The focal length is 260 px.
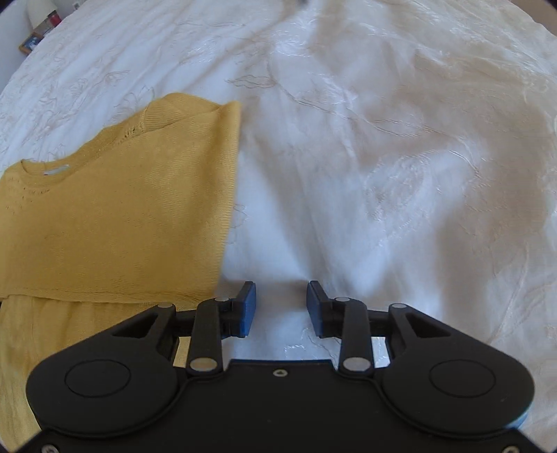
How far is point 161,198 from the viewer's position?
0.164 meters

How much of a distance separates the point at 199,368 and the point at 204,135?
6.52 inches

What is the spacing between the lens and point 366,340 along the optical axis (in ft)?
0.218

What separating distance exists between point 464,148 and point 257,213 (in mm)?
151

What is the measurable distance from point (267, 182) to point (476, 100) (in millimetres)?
172

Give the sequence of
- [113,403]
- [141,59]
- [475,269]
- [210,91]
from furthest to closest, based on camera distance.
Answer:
1. [141,59]
2. [210,91]
3. [475,269]
4. [113,403]

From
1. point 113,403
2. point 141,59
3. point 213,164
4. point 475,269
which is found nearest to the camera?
point 113,403

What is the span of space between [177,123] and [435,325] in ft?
0.676

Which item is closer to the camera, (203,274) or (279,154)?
(203,274)

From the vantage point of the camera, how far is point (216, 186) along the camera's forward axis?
0.161 m

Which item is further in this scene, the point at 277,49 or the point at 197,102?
the point at 277,49

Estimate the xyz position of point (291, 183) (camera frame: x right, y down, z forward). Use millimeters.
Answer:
(6, -29, 164)

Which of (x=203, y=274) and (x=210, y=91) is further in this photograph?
(x=210, y=91)

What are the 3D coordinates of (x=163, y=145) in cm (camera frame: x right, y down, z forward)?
(-9.1, -6.3, 17.7)

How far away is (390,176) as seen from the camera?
0.495ft

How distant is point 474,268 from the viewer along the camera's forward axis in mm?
125

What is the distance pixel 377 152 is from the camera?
0.520 ft

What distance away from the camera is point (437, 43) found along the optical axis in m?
0.188

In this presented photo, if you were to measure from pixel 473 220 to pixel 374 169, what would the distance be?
7.4 cm

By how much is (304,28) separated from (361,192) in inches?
8.29

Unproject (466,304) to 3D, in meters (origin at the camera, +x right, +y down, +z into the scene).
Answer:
(0.110, 0.046, 0.123)

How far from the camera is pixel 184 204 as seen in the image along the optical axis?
16.1cm

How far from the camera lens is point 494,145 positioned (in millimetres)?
131
